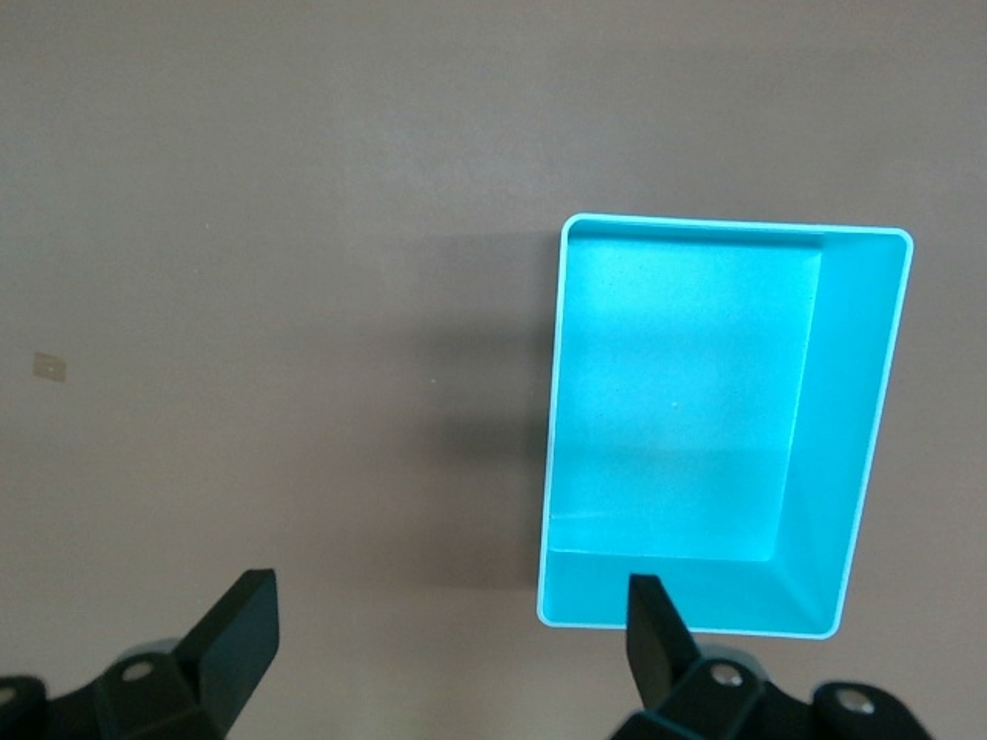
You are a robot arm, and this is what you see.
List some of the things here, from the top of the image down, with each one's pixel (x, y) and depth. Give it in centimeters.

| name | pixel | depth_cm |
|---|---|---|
| small brown square | [53, 367] | 54.3 |
| blue plastic bin | [719, 387] | 53.0 |

